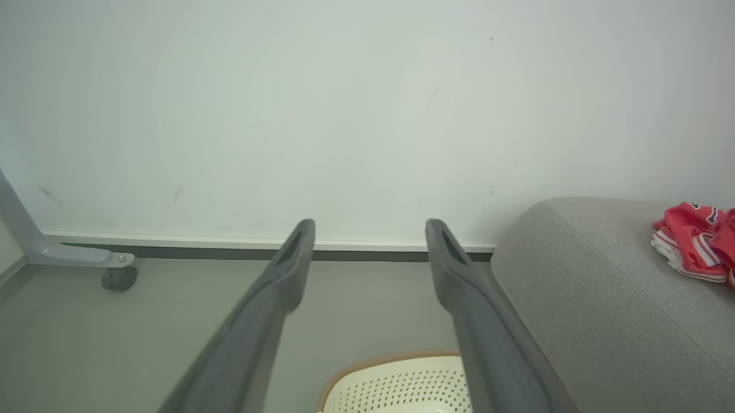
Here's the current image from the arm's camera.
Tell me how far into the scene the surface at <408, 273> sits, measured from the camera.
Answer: 77.1 cm
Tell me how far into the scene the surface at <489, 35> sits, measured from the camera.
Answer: 51.1 cm
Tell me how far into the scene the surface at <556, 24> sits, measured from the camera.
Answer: 51.5 cm
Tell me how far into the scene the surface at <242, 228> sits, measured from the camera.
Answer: 67.0 cm
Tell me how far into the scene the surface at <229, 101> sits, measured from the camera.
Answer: 50.7 cm
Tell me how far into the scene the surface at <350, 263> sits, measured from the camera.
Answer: 77.0 cm
